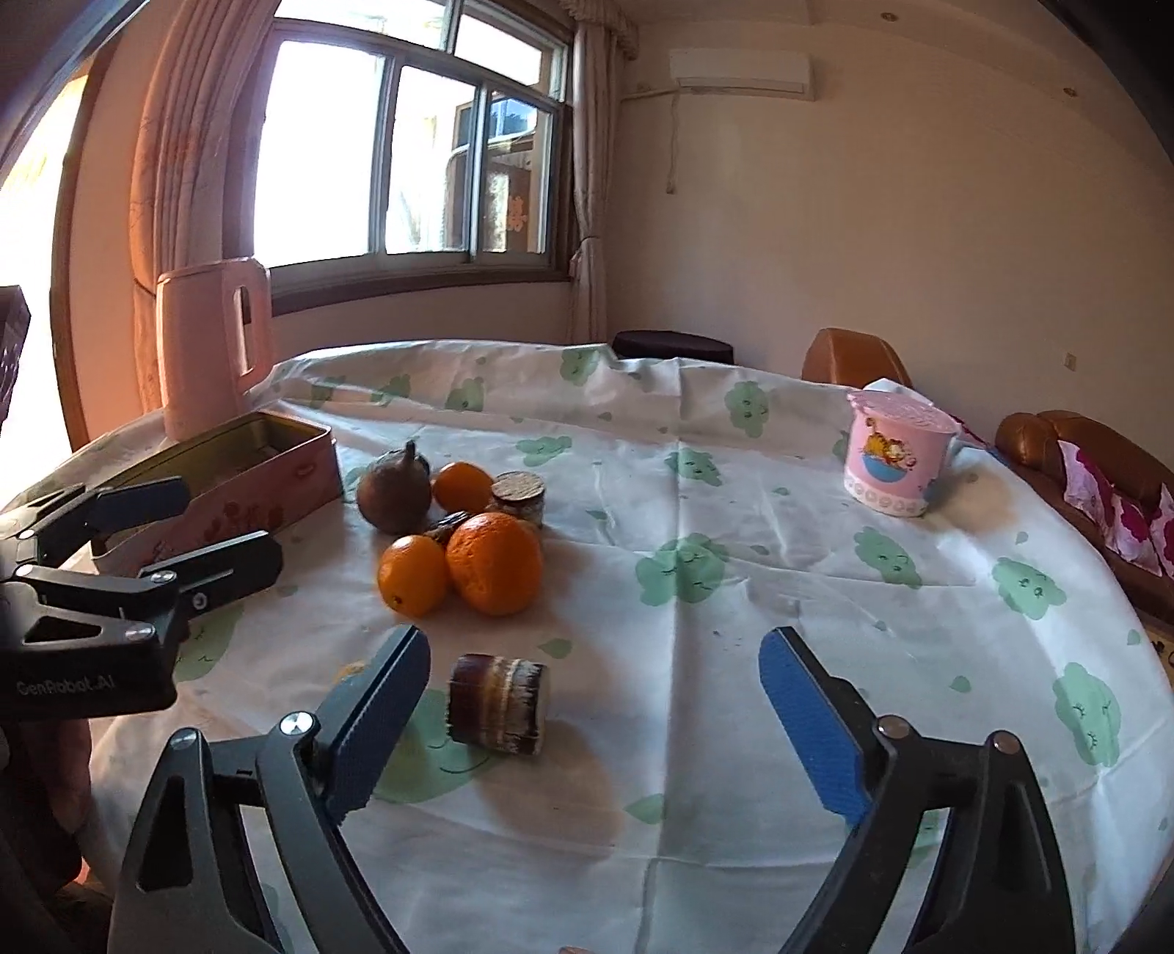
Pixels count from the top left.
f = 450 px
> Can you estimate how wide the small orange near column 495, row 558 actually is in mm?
41
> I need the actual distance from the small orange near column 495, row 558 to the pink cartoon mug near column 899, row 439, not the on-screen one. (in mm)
301
